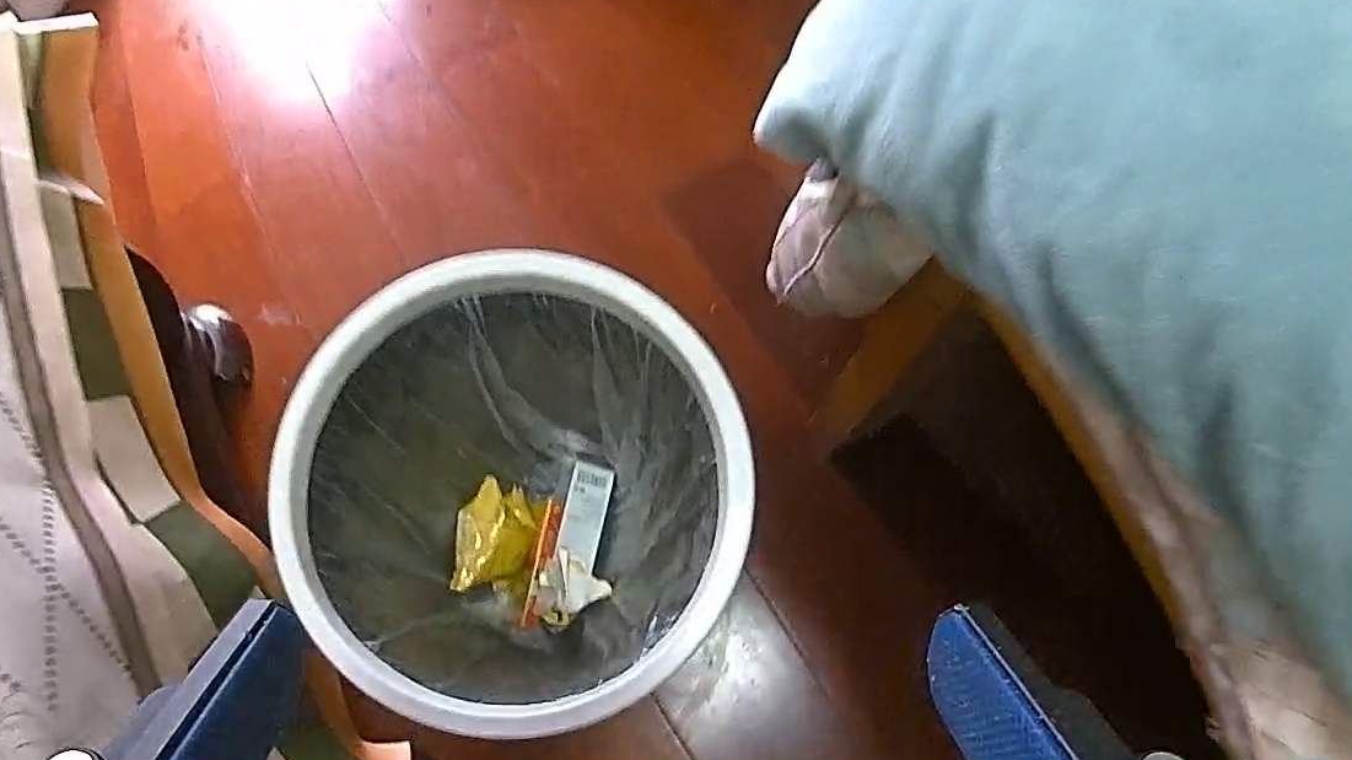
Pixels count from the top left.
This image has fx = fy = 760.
Disregarding distance from the camera, which is smaller: the yellow wrapper or the white round bin seen at (459,291)?
yellow wrapper

Relative to the photo, should the white round bin seen at (459,291) be pushed down or up so it arrives at the yellow wrapper?
down

Which side of the image should the white round bin seen at (459,291) move toward to become horizontally centred?
right

